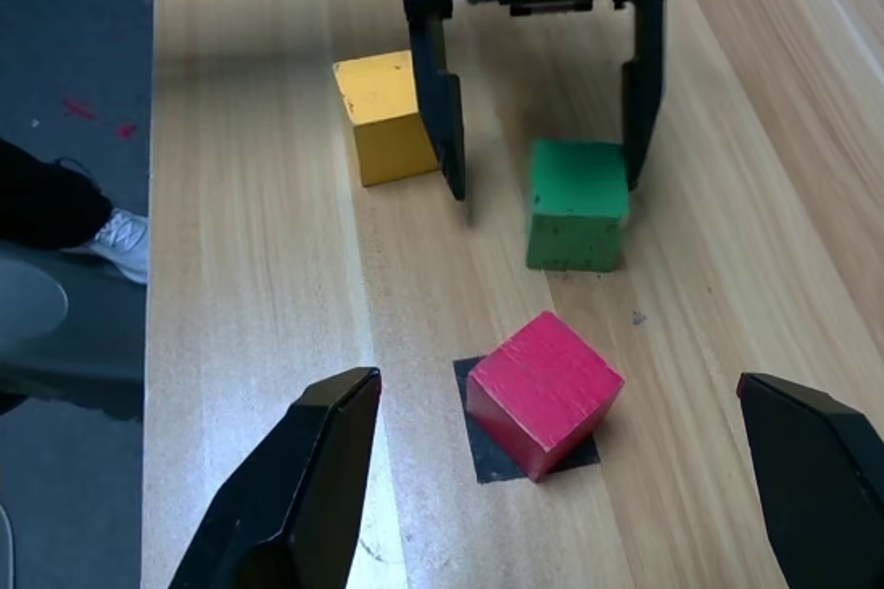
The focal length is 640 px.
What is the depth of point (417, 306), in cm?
27.6
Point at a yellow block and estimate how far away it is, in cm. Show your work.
Position in the image: (377, 84)
Endpoints: (370, 56), (400, 178)
Span in the image = sqrt((400 - 370)^2 + (178 - 56)^2) = 126 px
True span: about 5.6 cm
Distance = focal length * true span / span in the image = 640 * 5.6 / 126 = 28.4 cm
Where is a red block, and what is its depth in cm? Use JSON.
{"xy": [541, 393], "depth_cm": 22.1}
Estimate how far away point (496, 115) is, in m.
0.33
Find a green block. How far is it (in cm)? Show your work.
Position in the image: (577, 177)
Endpoints: (576, 269), (581, 143)
Span in the image = sqrt((581 - 576)^2 + (269 - 143)^2) = 126 px
True span: about 5.5 cm
Distance = focal length * true span / span in the image = 640 * 5.5 / 126 = 27.9 cm
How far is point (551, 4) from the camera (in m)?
0.24
